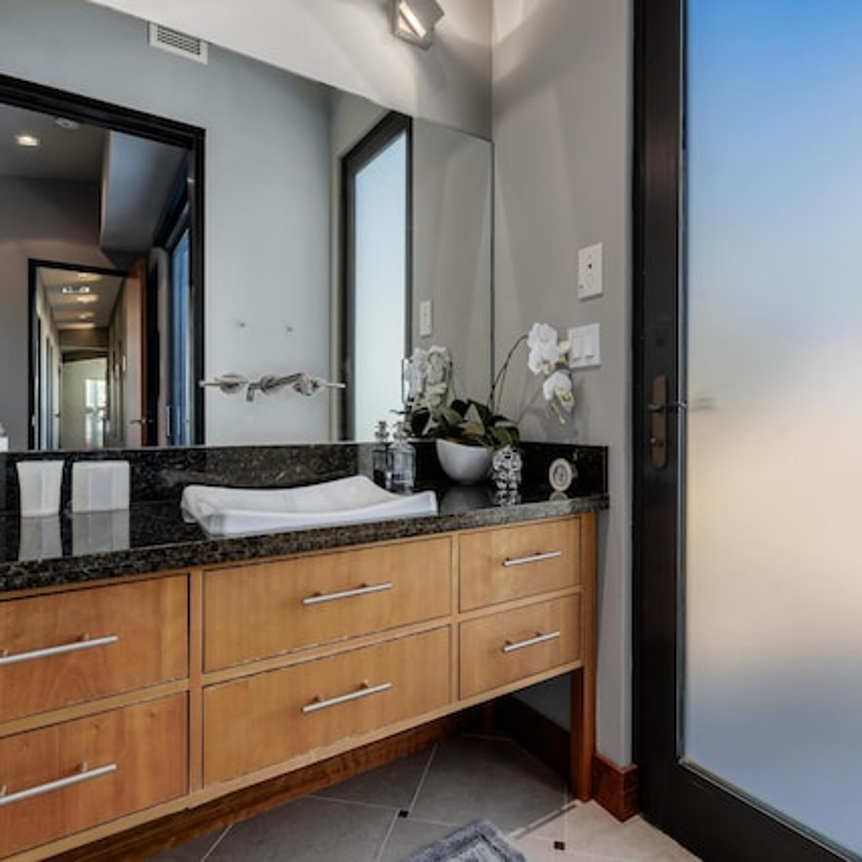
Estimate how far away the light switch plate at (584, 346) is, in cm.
163.4
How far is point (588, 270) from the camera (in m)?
1.617
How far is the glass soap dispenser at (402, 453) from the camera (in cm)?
173.5
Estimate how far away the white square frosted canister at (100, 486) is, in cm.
132.6
